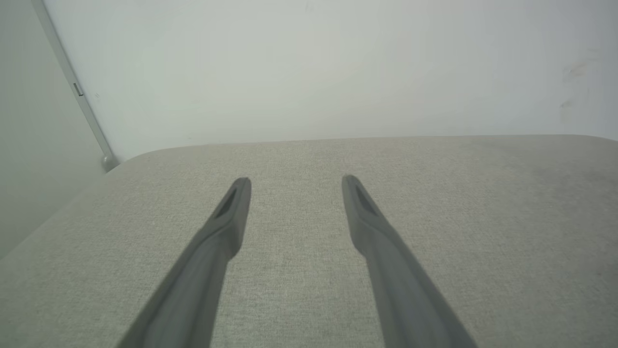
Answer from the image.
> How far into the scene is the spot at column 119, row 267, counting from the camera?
Its depth is about 23.8 cm.
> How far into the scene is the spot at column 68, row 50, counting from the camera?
Its depth is about 61.4 cm.
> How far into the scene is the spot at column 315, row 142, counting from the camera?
Its depth is about 49.5 cm.
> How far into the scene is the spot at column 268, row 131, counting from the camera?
Its depth is about 72.6 cm.
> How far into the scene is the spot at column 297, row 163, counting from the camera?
Its depth is about 40.7 cm.
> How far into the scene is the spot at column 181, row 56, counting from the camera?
Its depth is about 62.4 cm.
